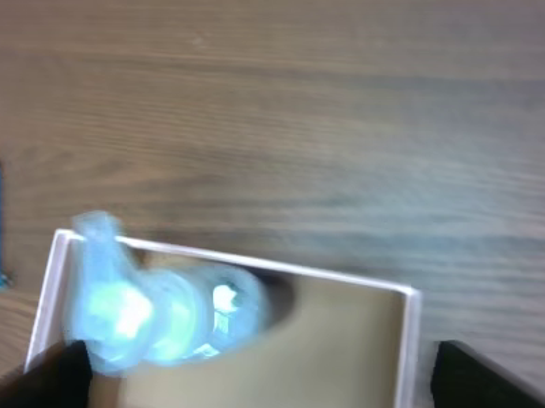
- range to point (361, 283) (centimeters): 28.8
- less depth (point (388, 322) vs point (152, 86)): point (388, 322)
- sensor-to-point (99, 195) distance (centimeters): 35.2
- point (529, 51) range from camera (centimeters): 30.5
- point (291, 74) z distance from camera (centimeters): 33.7
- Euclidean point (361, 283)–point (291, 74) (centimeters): 16.3
